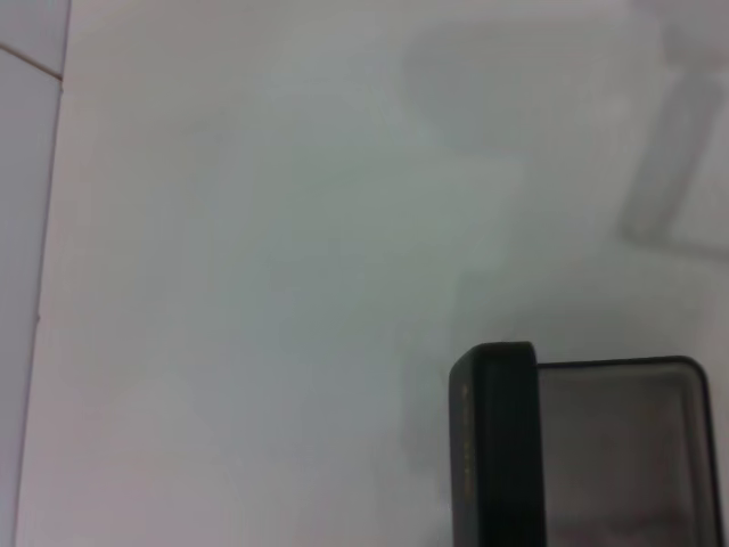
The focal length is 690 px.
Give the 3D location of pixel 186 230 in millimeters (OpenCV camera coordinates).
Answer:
(-85, -23, 346)

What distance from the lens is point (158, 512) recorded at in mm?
319

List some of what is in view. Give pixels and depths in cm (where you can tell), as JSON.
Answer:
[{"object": "white table", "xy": [252, 286], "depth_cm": 32.2}, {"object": "black glasses case", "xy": [581, 450]}]

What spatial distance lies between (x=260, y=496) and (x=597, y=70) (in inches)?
8.72

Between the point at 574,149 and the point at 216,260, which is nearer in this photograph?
the point at 574,149

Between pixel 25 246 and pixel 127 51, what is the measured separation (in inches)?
4.76

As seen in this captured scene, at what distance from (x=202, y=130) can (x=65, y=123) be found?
0.10m

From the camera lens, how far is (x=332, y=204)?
31.1cm

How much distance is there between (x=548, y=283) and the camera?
261 millimetres

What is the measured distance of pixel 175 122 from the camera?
364 mm

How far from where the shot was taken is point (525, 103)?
280 millimetres

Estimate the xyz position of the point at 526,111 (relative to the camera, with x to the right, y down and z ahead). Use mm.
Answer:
(68, -66, 279)

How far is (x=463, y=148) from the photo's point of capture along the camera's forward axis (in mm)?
288

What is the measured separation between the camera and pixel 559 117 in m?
0.27

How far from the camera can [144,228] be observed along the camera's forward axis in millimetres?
359

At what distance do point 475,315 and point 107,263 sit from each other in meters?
0.20

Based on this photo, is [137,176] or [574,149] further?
[137,176]
